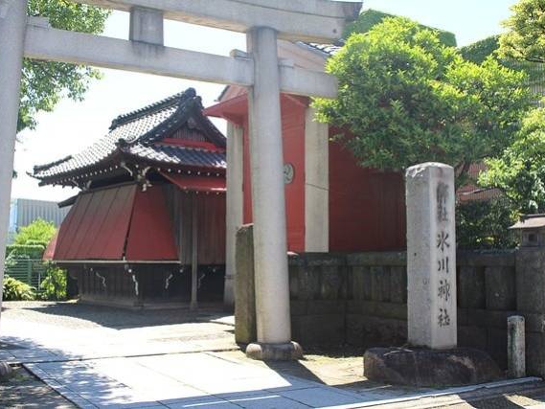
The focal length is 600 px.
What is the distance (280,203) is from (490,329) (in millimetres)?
3811

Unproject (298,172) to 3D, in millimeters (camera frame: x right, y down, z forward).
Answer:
(634, -777, 14655)

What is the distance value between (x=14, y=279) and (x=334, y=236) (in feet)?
54.1

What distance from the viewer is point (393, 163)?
11051 millimetres

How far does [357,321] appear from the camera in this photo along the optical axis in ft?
37.7

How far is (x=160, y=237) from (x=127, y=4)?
9.68 meters

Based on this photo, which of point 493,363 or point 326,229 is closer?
point 493,363

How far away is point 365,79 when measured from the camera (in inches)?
425

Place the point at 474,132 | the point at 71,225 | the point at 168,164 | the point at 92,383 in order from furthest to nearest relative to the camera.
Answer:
1. the point at 71,225
2. the point at 168,164
3. the point at 474,132
4. the point at 92,383

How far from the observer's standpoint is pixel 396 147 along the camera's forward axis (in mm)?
10911

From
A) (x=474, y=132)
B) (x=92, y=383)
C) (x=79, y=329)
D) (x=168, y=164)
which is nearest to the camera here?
(x=92, y=383)

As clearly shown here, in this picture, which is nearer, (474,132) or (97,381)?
(97,381)

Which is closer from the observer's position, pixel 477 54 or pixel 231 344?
pixel 231 344

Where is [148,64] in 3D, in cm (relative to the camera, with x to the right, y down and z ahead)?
(-194, -220, 932)

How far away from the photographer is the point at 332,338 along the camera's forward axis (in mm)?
11633

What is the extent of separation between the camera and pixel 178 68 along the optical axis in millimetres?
9521

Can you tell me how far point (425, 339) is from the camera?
8.13 metres

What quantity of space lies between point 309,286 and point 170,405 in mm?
5294

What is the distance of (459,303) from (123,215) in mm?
11340

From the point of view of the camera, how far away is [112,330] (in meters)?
13.1

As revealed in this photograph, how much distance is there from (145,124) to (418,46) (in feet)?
41.1

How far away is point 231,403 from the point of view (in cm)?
673

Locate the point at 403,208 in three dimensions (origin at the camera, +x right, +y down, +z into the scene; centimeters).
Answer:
(331, 10, 1509)
